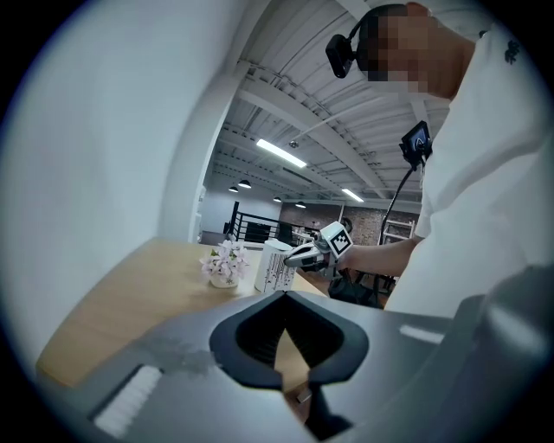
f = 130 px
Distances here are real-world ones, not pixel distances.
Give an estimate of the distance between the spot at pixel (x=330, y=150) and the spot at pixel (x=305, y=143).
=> 0.76 meters
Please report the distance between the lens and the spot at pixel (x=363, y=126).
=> 1.75 meters
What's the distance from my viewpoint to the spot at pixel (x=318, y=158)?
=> 3.23 meters
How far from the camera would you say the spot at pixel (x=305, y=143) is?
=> 2.72 meters
